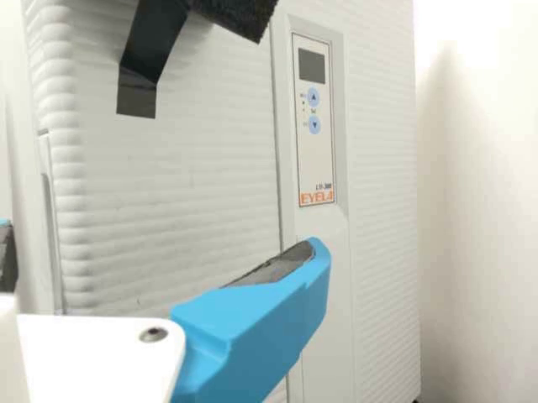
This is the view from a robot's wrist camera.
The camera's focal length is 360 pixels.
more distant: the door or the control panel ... control panel
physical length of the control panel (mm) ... 104
